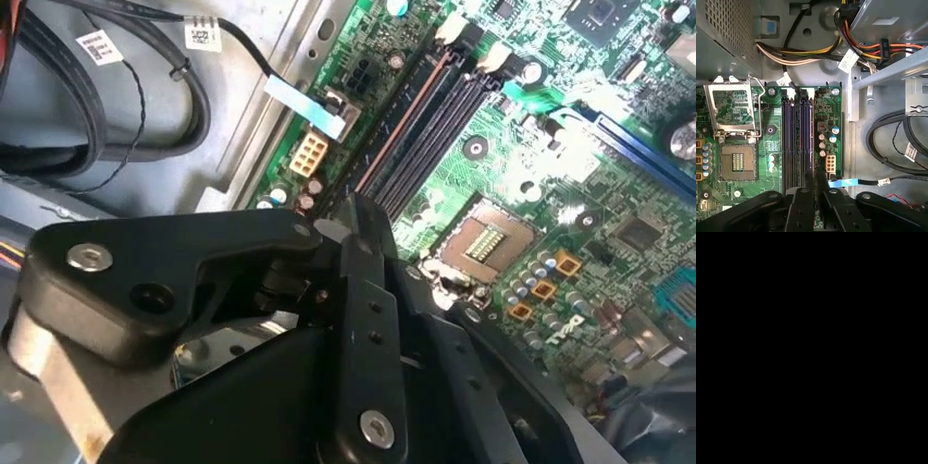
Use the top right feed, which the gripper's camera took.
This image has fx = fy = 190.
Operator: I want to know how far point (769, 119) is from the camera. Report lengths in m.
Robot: 0.215
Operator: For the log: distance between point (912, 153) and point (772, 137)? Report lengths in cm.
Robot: 16.7
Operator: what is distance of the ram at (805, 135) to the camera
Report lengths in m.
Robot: 0.211
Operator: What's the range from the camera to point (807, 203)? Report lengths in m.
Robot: 0.096
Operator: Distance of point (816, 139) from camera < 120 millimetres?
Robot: No
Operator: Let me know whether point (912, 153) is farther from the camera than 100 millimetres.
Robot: Yes
